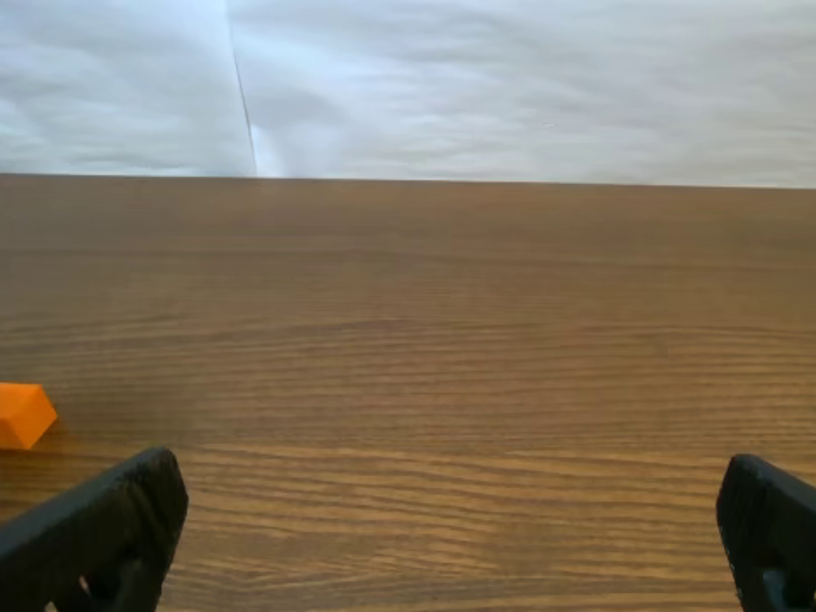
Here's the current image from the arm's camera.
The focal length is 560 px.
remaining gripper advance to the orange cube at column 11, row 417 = 134 mm
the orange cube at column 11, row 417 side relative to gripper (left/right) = Left
